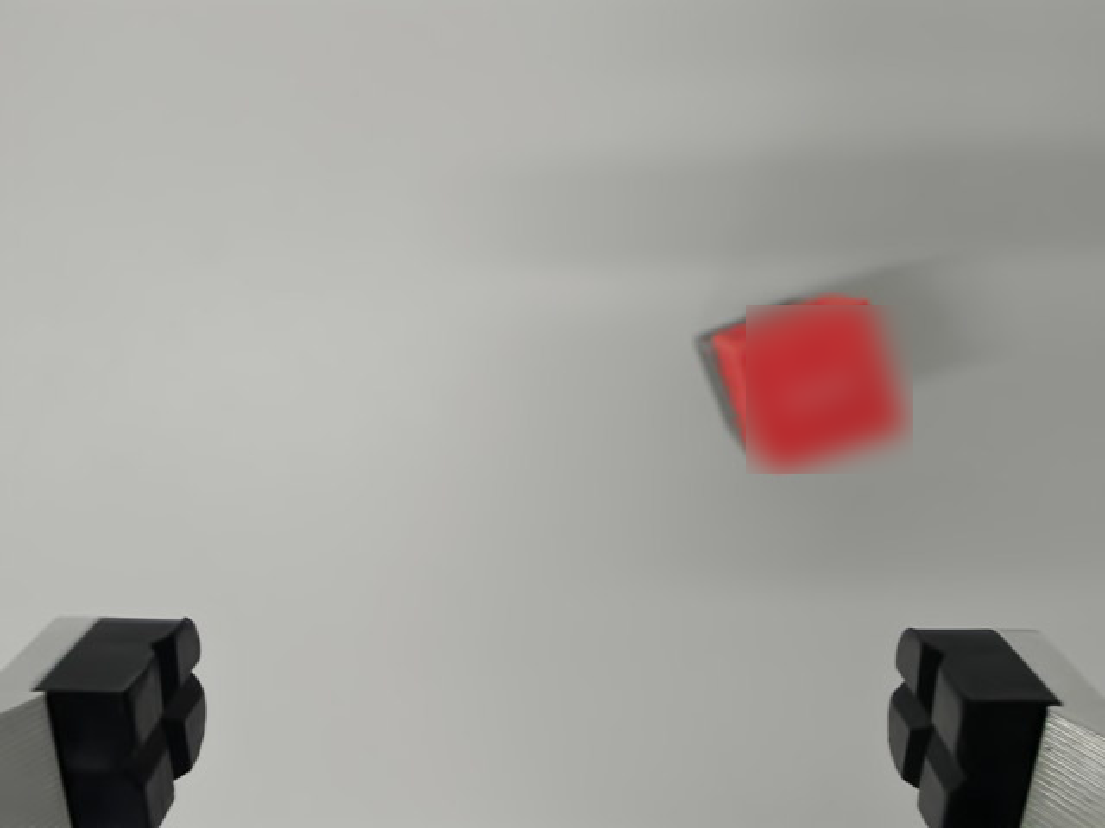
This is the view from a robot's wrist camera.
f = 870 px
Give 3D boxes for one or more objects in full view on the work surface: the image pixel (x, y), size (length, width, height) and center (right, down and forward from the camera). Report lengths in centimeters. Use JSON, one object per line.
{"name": "red cube", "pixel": [801, 383], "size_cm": [6.8, 5.7, 10.8], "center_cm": [10.8, -2.1, 39.4]}

